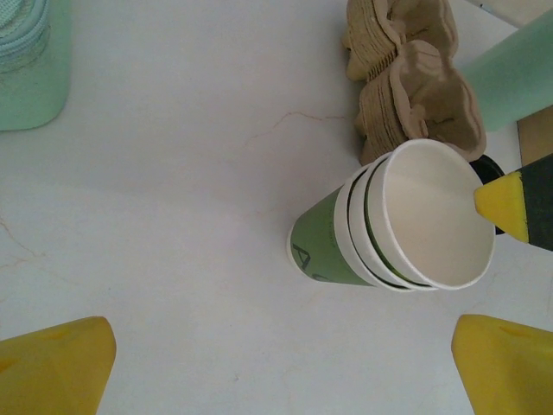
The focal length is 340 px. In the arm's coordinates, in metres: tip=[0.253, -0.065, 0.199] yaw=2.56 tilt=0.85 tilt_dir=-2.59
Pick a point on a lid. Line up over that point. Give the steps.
Lid: pixel (23, 17)
Where the gripper would land: (176, 320)
Offset right in the image ≈ -0.103 m
Offset up in the image ≈ 0.153 m
Image right, in the arm's axes = (cos(yaw), sin(yaw)) = (cos(2.56), sin(2.56)) = (-0.836, 0.549)
Image up, in the arm's axes = (-sin(yaw), cos(yaw)) = (-0.549, -0.836)
Move = offset right × image right + offset up × image up = -0.103 × (-0.836, 0.549) + 0.153 × (-0.549, -0.836) = (0.002, -0.184) m
Goal = tip + move = (0.253, -0.065) + (0.002, -0.184) = (0.255, -0.249) m
Distance to move = √(0.002² + (-0.184)²) = 0.184 m
Lined up before the move (within 0.02 m)? 0.184 ≥ 0.02, so no
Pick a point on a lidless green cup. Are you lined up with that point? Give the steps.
Lidless green cup: pixel (315, 235)
Where the gripper would land: (176, 320)
Offset right in the image ≈ 0.082 m
Offset up in the image ≈ 0.057 m
Image right, in the arm's axes = (cos(yaw), sin(yaw)) = (cos(2.56), sin(2.56)) = (-0.836, 0.549)
Image up, in the arm's axes = (-sin(yaw), cos(yaw)) = (-0.549, -0.836)
Move = offset right × image right + offset up × image up = 0.082 × (-0.836, 0.549) + 0.057 × (-0.549, -0.836) = (-0.100, -0.003) m
Goal = tip + move = (0.253, -0.065) + (-0.100, -0.003) = (0.153, -0.068) m
Distance to move = √((-0.100)² + (-0.003)²) = 0.100 m
Lined up (within 0.02 m)? 0.100 ≥ 0.02, so no
